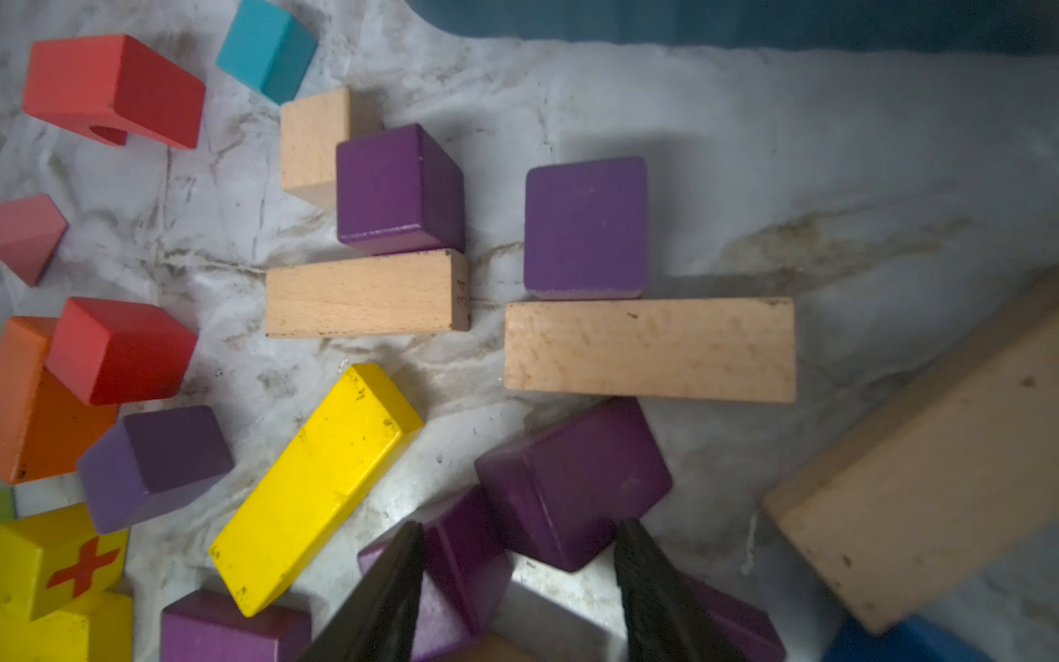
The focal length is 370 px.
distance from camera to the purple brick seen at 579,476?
The camera sees the purple brick seen at 579,476 at a depth of 95 mm.
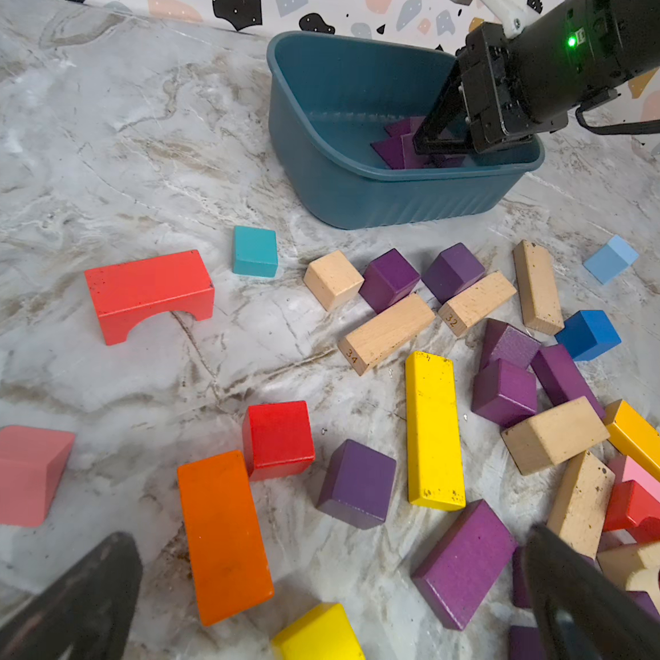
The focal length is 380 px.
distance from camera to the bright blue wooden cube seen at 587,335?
The camera sees the bright blue wooden cube seen at 587,335 at a depth of 300 mm.
